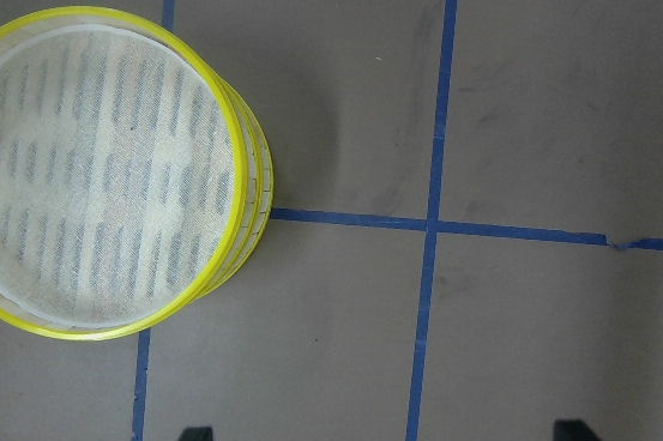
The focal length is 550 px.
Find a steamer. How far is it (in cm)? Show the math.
Location: (97, 171)
Edges: (113, 10), (113, 338)
Apparent span = 338 - 10 = 328 px
True span ~ 21.4 cm
Distance from the camera = focal length * true span / apparent span = 550 * 21.4 / 328 = 35.9 cm
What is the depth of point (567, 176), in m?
0.482
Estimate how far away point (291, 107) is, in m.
0.479
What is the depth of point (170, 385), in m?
0.493
